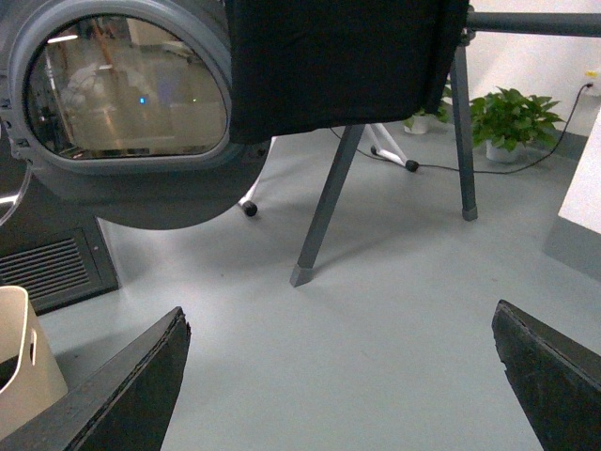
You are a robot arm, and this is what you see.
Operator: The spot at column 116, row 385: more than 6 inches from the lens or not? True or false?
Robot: false
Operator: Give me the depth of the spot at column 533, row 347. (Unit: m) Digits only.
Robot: 0.083
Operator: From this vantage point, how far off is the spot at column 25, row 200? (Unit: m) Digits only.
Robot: 0.802
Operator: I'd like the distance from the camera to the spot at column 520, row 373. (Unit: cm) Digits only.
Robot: 8.8
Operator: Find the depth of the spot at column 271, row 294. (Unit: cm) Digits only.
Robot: 93.2
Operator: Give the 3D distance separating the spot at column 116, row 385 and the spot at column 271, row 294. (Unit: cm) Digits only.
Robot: 87.2
